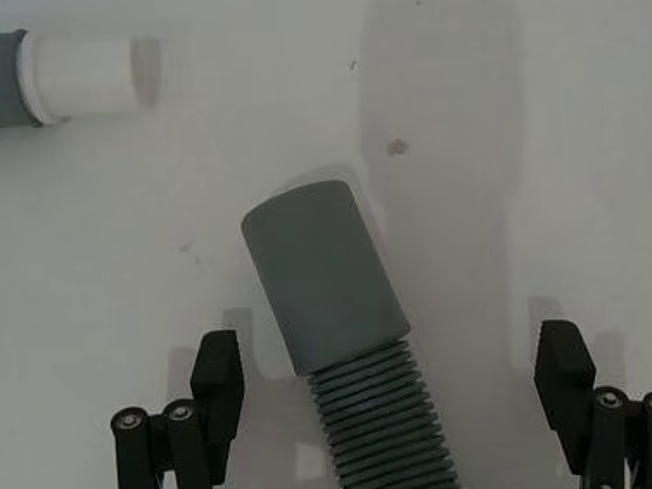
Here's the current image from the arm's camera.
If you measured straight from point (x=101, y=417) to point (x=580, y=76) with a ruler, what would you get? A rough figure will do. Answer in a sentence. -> The distance is about 175 mm.
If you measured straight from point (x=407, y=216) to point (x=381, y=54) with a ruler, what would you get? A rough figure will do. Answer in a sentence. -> The distance is about 61 mm.
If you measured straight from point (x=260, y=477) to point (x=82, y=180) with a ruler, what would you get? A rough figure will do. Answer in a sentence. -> The distance is about 106 mm.
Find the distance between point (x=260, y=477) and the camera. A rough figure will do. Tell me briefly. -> 176 mm or so.
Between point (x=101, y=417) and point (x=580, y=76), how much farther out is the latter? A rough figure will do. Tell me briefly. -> 31 mm, approximately.
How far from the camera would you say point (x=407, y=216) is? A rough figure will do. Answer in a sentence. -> I'd estimate 200 mm.
